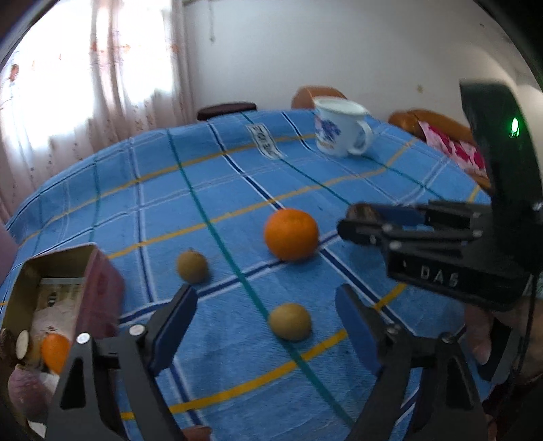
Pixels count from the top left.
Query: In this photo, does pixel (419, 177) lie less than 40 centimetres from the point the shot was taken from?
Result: yes
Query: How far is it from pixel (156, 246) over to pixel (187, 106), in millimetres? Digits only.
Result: 2296
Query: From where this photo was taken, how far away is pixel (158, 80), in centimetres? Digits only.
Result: 133.9
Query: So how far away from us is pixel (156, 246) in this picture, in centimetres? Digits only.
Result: 18.6
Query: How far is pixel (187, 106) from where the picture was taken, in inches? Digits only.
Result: 72.9
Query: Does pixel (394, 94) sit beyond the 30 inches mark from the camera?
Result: yes
